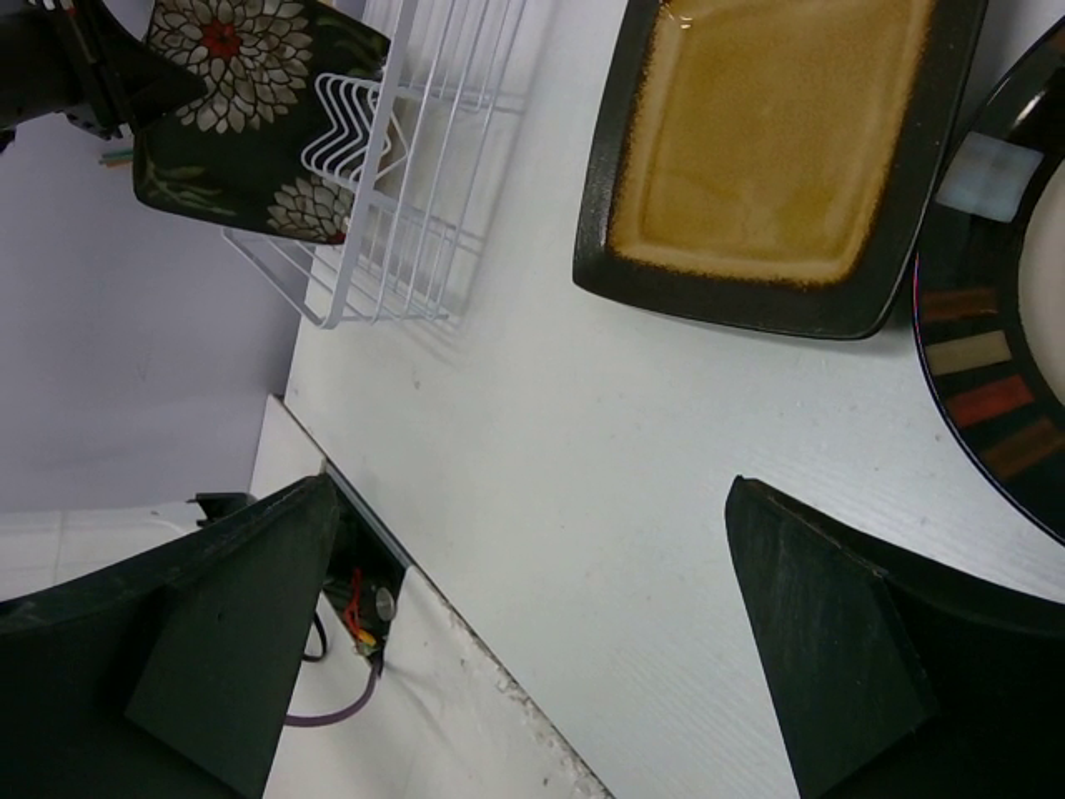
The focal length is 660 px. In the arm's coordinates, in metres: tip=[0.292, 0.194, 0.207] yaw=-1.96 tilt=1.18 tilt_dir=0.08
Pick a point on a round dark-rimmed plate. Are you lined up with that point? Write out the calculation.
Round dark-rimmed plate: pixel (989, 278)
Spot straight below the gripper: (883, 479)
Offset right in the picture ≈ 0.049 m
Offset up in the picture ≈ 0.074 m
Picture right, in the arm's axes = (cos(yaw), sin(yaw)) = (cos(-1.96), sin(-1.96)) = (-0.379, -0.925)
Picture up, in the arm's axes = (-sin(yaw), cos(yaw)) = (0.925, -0.379)
Move = offset right × picture right + offset up × picture up = 0.049 × (-0.379, -0.925) + 0.074 × (0.925, -0.379) = (0.050, -0.073) m
Goal = tip + move = (0.292, 0.194) + (0.050, -0.073) = (0.342, 0.121) m
Distance to move = √(0.050² + (-0.073)²) = 0.088 m
Lined up (within 0.02 m)? 0.088 ≥ 0.02, so no
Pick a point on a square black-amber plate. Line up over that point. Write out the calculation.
Square black-amber plate: pixel (849, 308)
Spot straight below the gripper: (883, 479)
Offset right in the picture ≈ 0.000 m
Offset up in the picture ≈ 0.071 m
Picture right, in the arm's axes = (cos(yaw), sin(yaw)) = (cos(-1.96), sin(-1.96)) = (-0.379, -0.925)
Picture up, in the arm's axes = (-sin(yaw), cos(yaw)) = (0.925, -0.379)
Move = offset right × picture right + offset up × picture up = 0.000 × (-0.379, -0.925) + 0.071 × (0.925, -0.379) = (0.066, -0.027) m
Goal = tip + move = (0.292, 0.194) + (0.066, -0.027) = (0.358, 0.167) m
Distance to move = √(0.066² + (-0.027)²) = 0.071 m
Already lined up (within 0.02 m)? 0.071 ≥ 0.02, so no
